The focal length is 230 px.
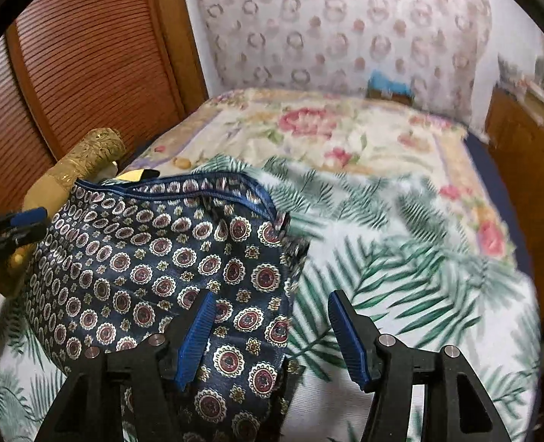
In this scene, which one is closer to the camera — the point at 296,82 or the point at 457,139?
the point at 457,139

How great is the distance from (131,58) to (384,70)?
162.3 centimetres

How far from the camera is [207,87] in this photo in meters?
1.959

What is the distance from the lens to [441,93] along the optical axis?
4.290 ft

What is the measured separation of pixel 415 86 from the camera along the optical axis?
1372mm

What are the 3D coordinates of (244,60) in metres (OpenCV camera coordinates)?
(-0.228, -1.329, 1.675)

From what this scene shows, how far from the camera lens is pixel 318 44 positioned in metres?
1.408

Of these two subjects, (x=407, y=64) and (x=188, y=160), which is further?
(x=407, y=64)

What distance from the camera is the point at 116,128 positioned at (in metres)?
0.745

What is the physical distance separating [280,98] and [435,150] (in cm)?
80.0

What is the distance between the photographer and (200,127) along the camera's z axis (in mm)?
974

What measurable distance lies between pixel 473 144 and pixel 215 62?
2.020 m

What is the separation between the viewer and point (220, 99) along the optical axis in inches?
47.81

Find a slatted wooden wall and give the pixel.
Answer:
[95,63]

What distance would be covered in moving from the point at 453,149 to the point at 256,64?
159.3cm

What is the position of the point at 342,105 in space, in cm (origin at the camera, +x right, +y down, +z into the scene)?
(34.6, -57.1, 105.9)

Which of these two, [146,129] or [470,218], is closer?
[470,218]

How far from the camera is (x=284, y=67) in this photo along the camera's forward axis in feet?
5.342
